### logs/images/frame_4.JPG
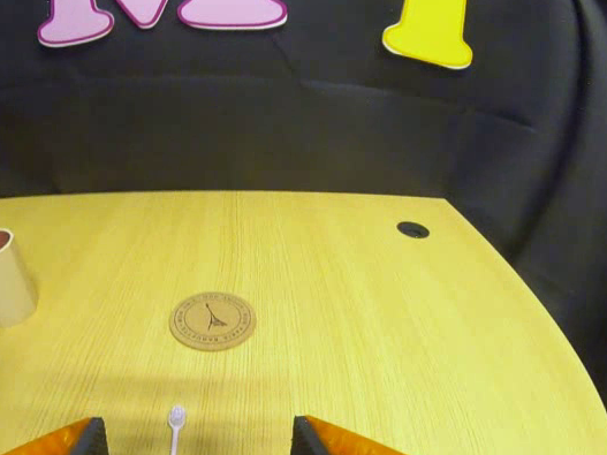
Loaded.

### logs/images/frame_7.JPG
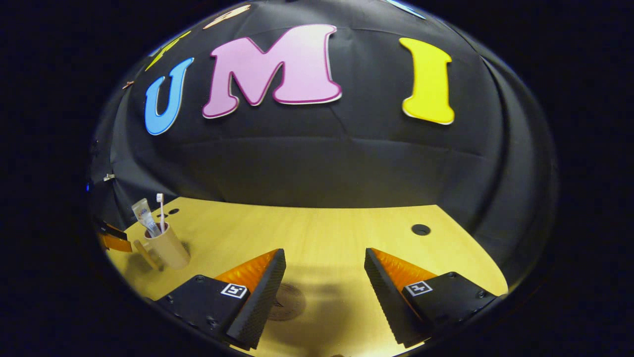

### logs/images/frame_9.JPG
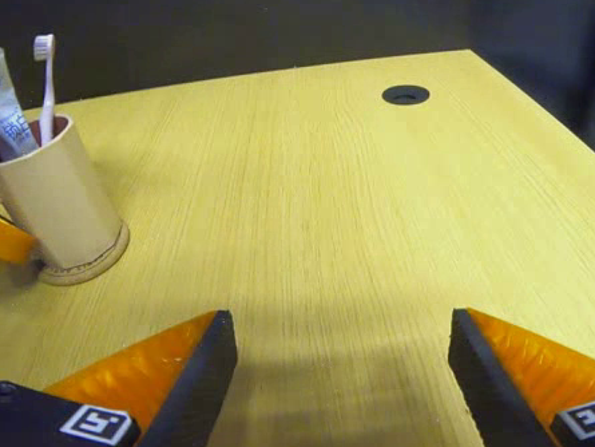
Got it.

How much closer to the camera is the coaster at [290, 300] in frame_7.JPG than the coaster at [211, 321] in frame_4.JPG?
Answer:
18.3 centimetres
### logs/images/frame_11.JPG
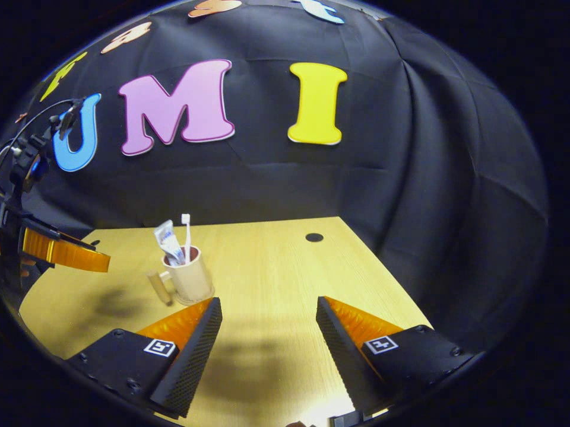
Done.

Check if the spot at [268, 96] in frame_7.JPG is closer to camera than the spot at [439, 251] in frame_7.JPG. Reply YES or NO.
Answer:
NO
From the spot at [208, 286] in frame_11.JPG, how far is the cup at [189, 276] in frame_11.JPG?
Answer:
6.2 centimetres
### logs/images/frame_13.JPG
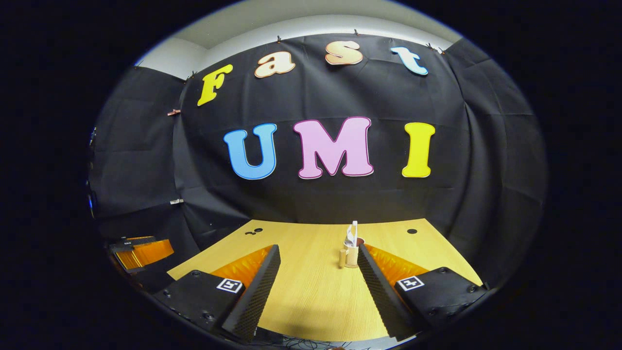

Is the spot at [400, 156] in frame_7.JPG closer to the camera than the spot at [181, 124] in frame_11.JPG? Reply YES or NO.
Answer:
YES
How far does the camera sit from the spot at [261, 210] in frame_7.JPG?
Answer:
45.5 centimetres
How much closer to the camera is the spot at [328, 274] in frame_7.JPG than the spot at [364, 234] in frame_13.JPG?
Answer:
46.0 centimetres
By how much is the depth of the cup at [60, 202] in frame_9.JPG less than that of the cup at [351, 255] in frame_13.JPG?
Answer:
22.4 centimetres
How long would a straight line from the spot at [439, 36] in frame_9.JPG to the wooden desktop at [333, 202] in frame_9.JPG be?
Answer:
36.1 centimetres
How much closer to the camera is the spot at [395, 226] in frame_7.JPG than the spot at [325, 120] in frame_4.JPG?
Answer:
23.0 centimetres
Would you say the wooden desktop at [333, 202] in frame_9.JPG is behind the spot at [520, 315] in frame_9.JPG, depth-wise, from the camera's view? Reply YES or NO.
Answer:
YES
